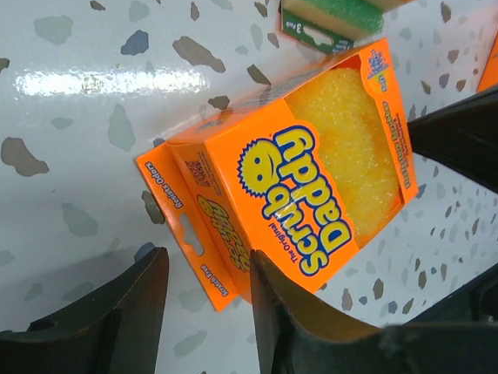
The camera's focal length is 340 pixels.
Depth-wise, along the approach, the thick sponge pack at (334,102) lies in front of the fingers by 0.070m.
Projected onto the approach axis, the distance from the fingertips to the orange smiley-sponge pack at (295,174) comes to 0.036m.
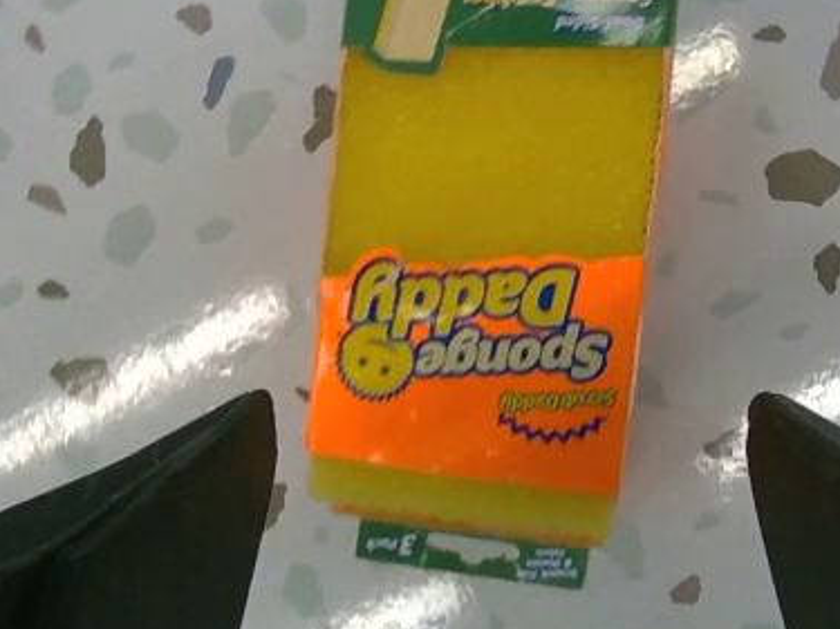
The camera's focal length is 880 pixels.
Depth-wise, along the approach, the orange smiley-sponge pack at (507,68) lies in front of the fingers by 0.076m.
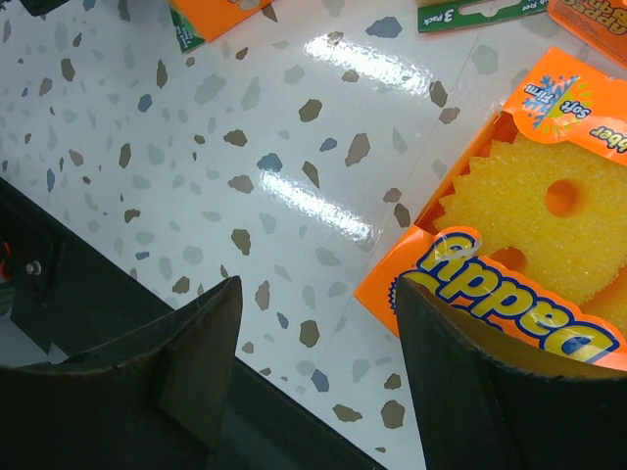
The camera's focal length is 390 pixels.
Depth-wise, along the approach, the orange smiley-sponge pack at (516,240) lies in front of the fingers by 0.020m.
